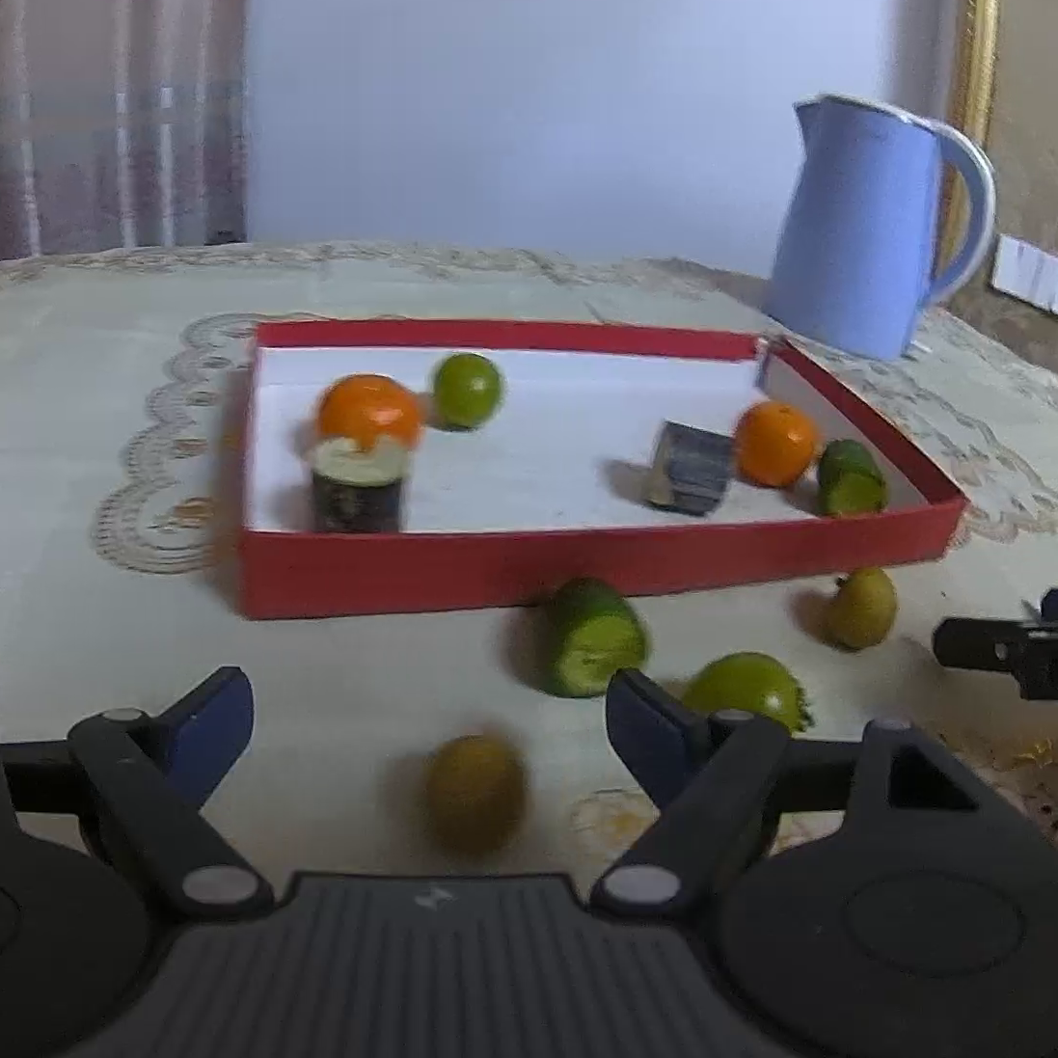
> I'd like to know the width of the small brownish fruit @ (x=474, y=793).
2.5 centimeters
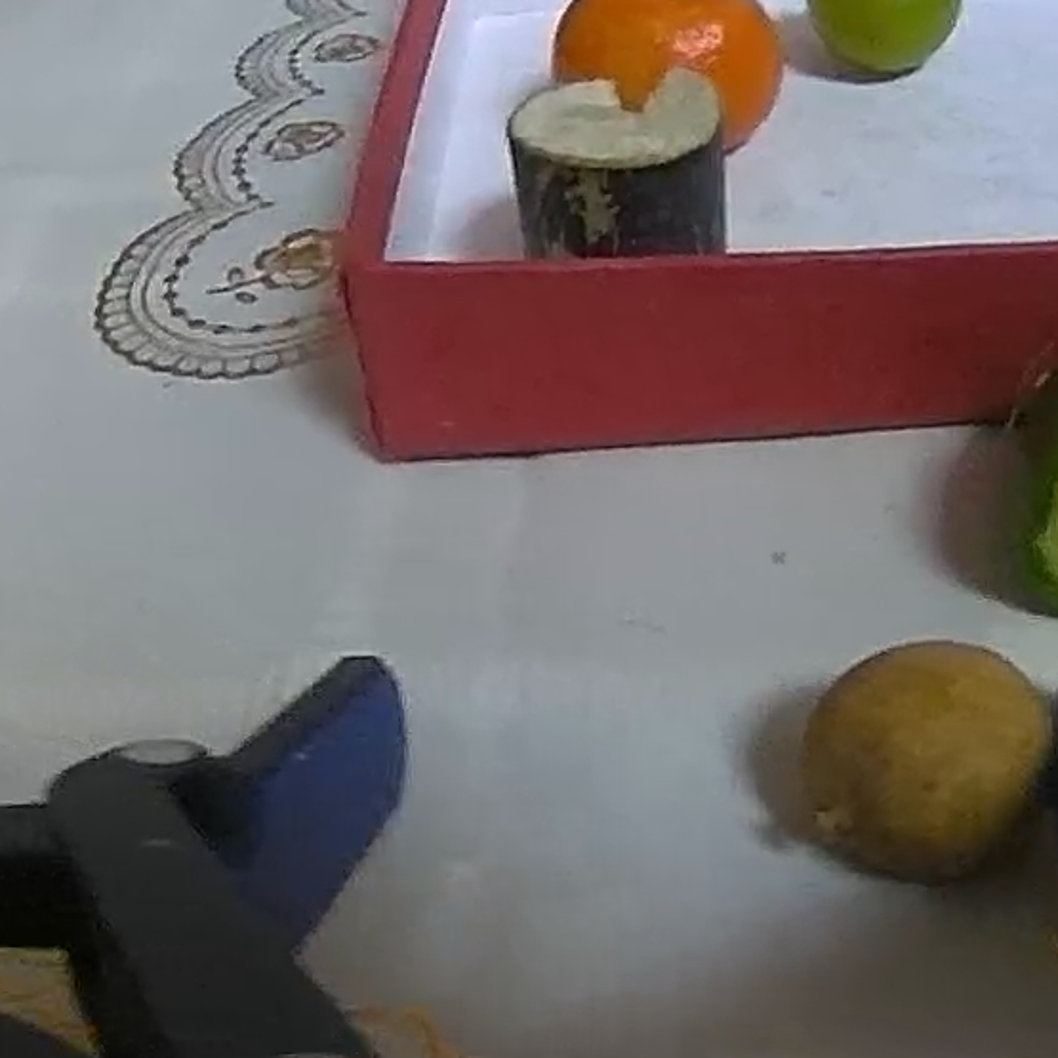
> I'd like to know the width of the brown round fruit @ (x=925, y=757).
2.5 centimeters
